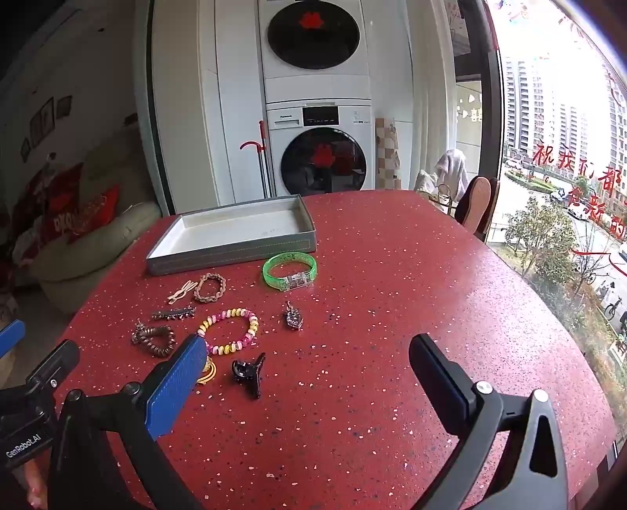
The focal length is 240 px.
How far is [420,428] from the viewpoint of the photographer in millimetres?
144

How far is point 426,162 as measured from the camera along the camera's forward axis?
107.0cm

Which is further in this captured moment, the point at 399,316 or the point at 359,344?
the point at 399,316

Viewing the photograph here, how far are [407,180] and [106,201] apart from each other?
193.9cm

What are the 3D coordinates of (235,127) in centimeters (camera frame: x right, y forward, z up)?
(-40.4, 115.3, 79.4)

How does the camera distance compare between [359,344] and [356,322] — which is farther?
[356,322]

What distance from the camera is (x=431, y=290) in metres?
0.278

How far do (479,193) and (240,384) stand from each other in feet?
2.956

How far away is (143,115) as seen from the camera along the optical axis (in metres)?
0.807

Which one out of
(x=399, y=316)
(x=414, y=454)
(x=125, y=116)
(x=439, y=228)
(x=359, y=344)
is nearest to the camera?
(x=414, y=454)

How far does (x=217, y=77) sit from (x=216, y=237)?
1178 millimetres

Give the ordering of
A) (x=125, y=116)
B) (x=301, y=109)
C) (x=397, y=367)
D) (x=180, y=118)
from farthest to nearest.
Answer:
(x=125, y=116)
(x=301, y=109)
(x=180, y=118)
(x=397, y=367)

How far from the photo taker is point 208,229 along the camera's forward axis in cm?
49.3

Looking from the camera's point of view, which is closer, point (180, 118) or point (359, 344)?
point (359, 344)

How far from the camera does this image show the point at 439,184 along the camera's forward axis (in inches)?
32.08

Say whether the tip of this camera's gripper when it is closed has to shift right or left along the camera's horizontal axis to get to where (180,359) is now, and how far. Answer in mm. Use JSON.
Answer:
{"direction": "left", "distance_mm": 53}

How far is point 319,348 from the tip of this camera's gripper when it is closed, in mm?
106

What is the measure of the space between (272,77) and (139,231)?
103.1 cm

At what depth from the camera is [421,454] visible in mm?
125

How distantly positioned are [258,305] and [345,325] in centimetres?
10.6

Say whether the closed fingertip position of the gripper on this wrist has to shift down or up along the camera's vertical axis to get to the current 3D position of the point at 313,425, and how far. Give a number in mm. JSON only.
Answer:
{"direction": "down", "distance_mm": 87}

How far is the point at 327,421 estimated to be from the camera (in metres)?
0.162

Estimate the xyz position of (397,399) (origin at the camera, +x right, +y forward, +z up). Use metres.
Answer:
(0.075, 0.170, -0.110)

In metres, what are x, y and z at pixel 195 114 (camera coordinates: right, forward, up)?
(-0.503, 0.845, 0.693)

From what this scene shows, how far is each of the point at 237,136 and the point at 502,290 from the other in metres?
1.385

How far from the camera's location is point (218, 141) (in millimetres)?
1089

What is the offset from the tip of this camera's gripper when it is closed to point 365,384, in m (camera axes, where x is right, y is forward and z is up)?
(0.049, 0.058, -0.064)
